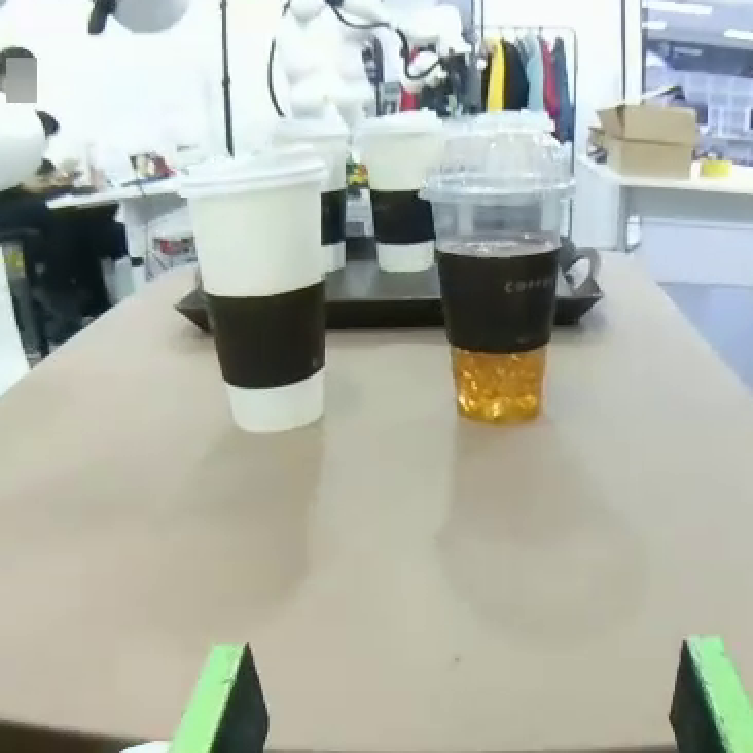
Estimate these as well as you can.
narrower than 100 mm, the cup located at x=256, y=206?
Yes.
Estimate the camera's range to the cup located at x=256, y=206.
The camera is 38.4 cm from the cup located at x=256, y=206.
